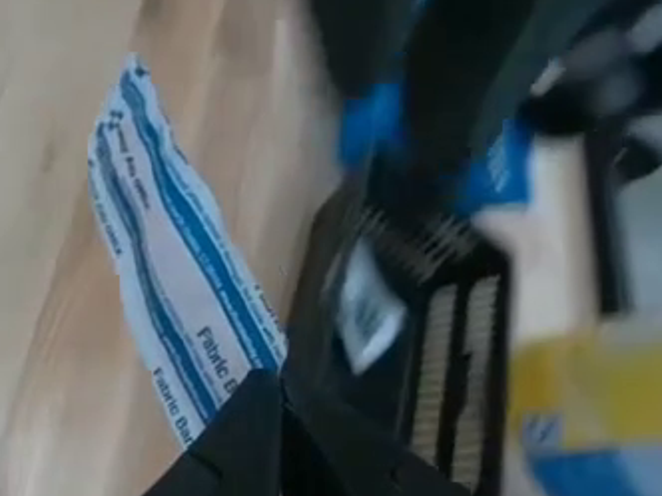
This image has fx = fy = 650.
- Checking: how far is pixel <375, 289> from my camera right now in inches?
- Approximately 14.0 inches
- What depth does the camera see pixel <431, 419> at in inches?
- Approximately 13.2 inches
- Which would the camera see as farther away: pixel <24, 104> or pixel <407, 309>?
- Pixel <407, 309>
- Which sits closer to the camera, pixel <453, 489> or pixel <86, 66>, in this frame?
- Pixel <453, 489>
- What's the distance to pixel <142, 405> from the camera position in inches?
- Approximately 9.8 inches
